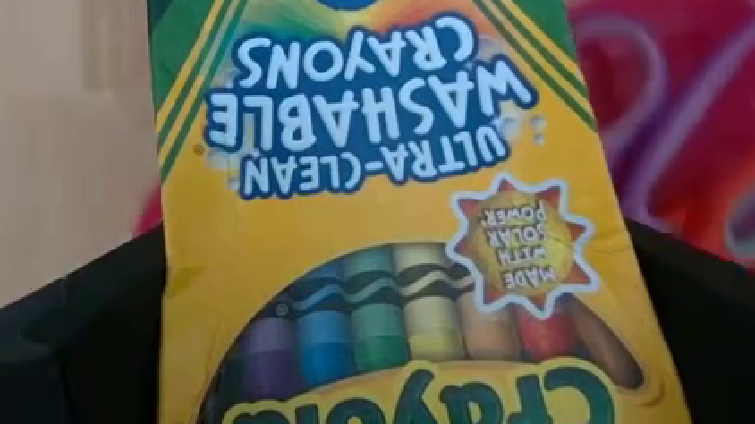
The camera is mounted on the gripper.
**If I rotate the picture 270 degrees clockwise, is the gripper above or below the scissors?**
below

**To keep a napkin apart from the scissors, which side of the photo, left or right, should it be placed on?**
left

